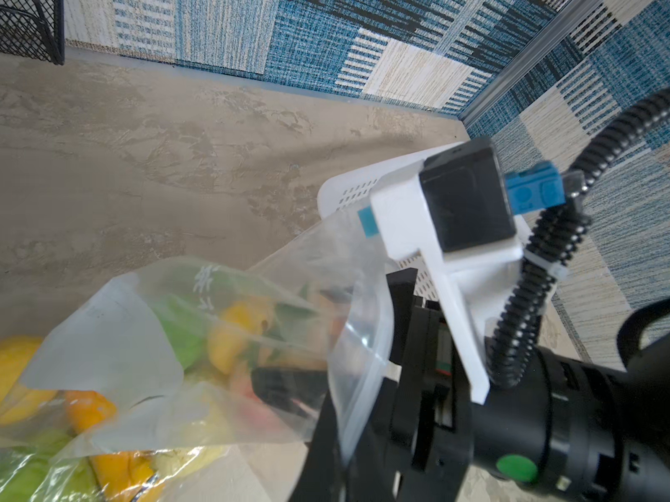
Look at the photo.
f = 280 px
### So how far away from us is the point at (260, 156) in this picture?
That's 40.8cm.

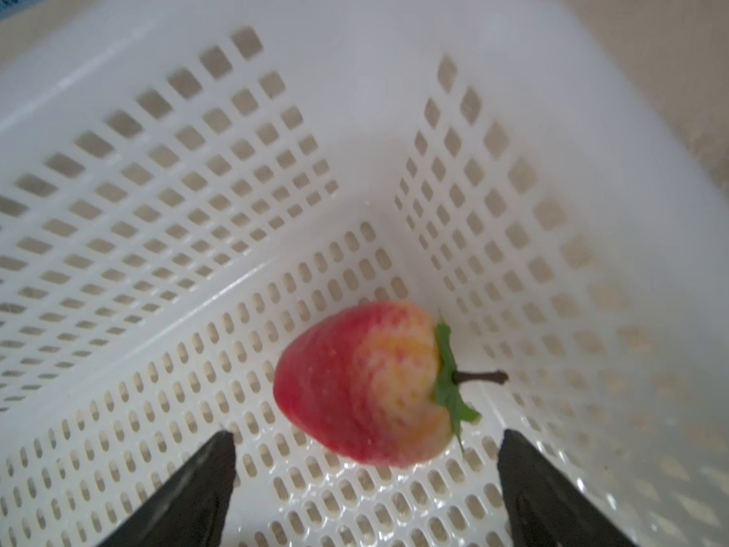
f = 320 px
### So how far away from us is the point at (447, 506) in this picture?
That's 14.9cm.

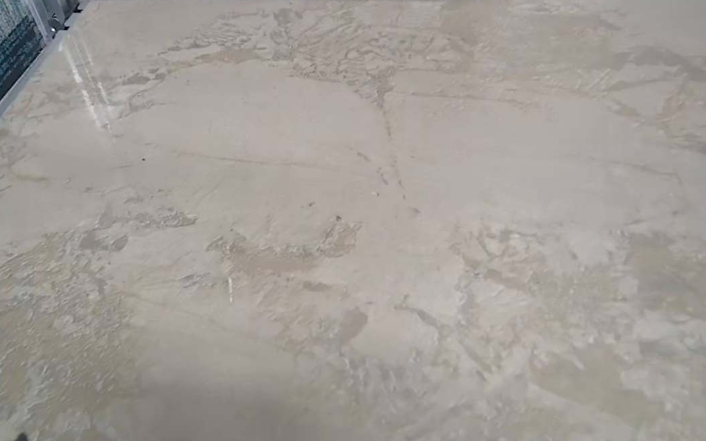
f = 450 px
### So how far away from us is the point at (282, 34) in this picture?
That's 33.4cm.

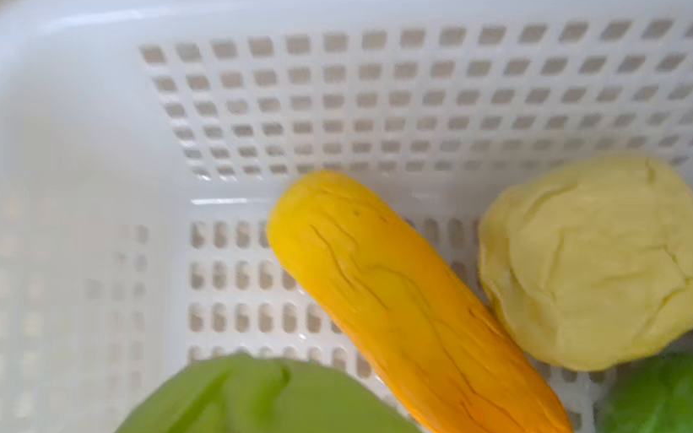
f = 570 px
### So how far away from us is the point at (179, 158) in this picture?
That's 21.3cm.

